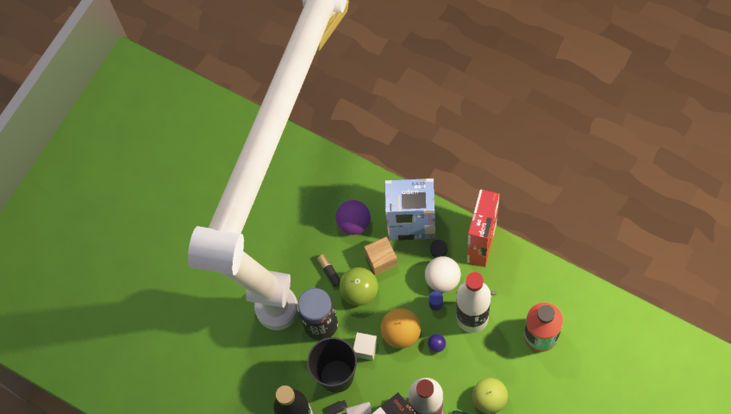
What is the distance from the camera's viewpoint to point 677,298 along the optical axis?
322.5 cm

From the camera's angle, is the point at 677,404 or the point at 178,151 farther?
the point at 178,151

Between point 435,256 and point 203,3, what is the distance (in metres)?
1.302

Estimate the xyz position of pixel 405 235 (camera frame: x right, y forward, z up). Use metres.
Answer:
(0.076, 2.579, -0.055)

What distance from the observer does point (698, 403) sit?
2461mm

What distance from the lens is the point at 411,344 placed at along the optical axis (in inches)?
98.23

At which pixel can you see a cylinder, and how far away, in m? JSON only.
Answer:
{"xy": [435, 301], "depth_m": 2.515}

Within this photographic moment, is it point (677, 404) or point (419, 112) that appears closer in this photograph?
point (677, 404)

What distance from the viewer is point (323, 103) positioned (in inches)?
136.03

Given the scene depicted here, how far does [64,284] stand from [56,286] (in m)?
0.015

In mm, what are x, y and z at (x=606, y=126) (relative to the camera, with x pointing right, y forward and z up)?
(598, 3389, 200)

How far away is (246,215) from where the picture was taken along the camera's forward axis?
6.590 feet

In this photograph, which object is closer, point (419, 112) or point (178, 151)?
point (178, 151)

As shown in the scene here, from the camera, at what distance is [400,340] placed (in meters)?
2.475

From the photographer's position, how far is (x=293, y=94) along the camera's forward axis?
214.4 cm

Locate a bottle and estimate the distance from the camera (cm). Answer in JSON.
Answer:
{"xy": [543, 327], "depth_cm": 240.4}

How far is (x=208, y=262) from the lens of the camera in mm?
1951

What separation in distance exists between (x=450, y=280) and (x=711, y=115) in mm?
1179

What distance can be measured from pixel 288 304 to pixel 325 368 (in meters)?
0.136
